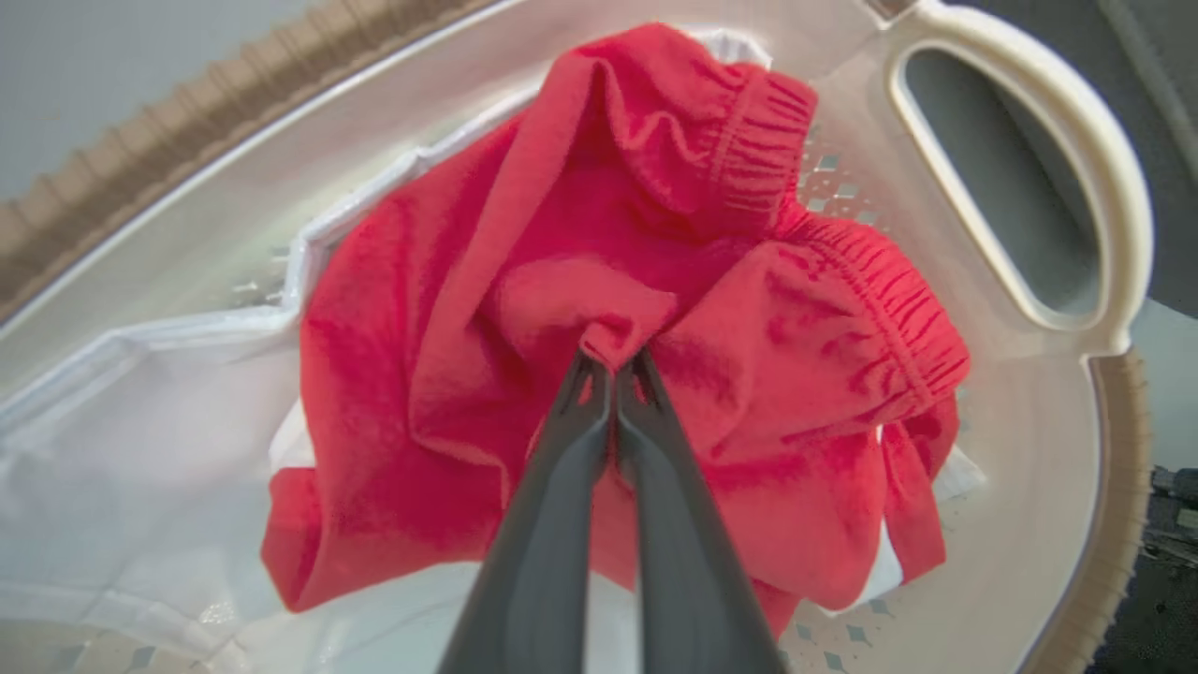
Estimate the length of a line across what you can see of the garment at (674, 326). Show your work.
True size ≈ 17.5 cm
Edge pixels: (308, 310), (959, 339)
Size in the image = √((959 − 308)² + (339 − 310)²) = 652 px
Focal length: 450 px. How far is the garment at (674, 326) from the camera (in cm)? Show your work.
Distance from the camera = focal length × true size / size in the image = 450 × 17.5 / 652 = 12.1 cm
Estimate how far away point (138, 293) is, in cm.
9.5
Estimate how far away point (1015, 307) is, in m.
0.15
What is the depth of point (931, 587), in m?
0.16
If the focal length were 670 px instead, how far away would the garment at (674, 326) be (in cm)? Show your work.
Distance from the camera = focal length × true size / size in the image = 670 × 17.5 / 652 = 18.0 cm
